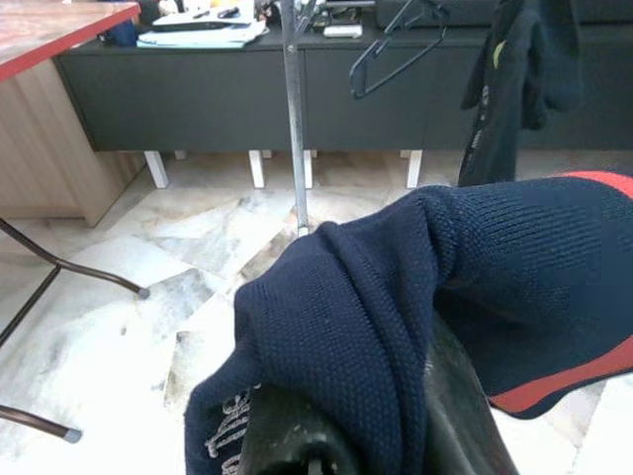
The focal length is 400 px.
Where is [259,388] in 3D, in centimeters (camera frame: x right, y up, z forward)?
(-1.0, -2.5, 6.6)

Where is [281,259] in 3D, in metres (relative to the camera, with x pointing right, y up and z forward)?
(-0.008, -0.004, 0.080)

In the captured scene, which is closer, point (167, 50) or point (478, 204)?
point (478, 204)

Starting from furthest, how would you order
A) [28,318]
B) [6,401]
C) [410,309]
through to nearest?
[28,318]
[6,401]
[410,309]

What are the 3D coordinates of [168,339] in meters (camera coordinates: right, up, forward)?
(-0.402, -0.264, 1.040)

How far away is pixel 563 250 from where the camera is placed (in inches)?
2.90

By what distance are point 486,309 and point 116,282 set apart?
1.184m

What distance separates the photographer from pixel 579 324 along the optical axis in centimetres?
7.8

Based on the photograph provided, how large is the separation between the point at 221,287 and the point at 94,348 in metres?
0.357

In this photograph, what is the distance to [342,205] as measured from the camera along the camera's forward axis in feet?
4.828

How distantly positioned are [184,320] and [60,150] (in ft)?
2.239

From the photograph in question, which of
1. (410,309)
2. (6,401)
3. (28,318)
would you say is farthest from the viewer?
(28,318)

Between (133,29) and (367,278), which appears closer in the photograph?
(367,278)

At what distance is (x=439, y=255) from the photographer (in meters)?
0.068

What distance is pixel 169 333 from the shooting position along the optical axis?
1.053 m

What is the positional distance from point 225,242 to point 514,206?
4.274ft

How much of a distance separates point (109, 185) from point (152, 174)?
0.160m

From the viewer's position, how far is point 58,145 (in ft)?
4.028

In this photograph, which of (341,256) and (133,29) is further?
(133,29)

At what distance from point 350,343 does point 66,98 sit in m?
1.505

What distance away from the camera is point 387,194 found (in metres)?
1.513

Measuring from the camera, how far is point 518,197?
0.255 ft

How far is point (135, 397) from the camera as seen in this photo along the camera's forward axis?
0.929 m
